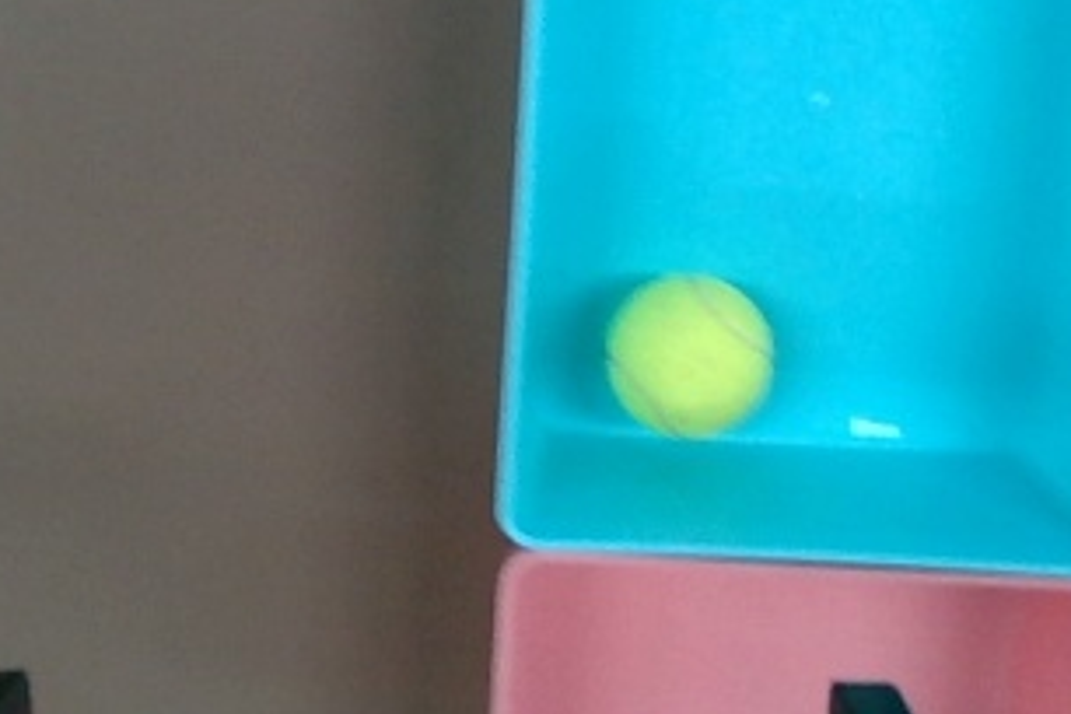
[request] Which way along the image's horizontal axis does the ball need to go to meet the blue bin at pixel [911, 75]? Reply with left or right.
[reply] Right
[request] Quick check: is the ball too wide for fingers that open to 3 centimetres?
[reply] Yes
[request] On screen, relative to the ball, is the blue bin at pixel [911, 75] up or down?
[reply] Up
